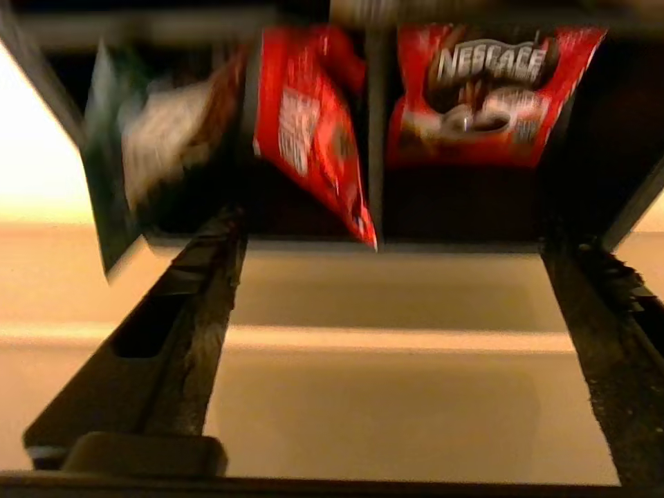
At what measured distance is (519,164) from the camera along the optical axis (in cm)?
19.0

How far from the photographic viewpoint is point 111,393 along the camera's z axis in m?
0.070

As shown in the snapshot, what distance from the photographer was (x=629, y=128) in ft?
0.452

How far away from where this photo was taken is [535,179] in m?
0.185

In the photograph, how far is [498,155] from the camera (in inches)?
7.54

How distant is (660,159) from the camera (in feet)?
0.404

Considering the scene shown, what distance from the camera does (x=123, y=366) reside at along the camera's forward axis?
7.4cm

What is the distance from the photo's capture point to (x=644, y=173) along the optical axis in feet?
0.427

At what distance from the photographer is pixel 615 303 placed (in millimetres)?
94
